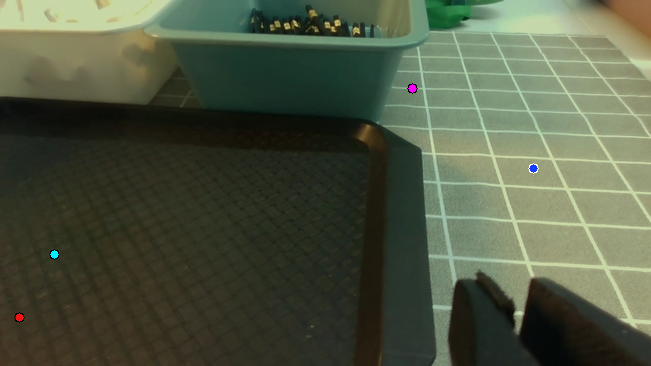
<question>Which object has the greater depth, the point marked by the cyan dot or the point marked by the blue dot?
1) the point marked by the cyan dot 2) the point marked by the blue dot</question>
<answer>2</answer>
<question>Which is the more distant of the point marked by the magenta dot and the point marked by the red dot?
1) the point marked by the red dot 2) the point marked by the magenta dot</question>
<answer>2</answer>
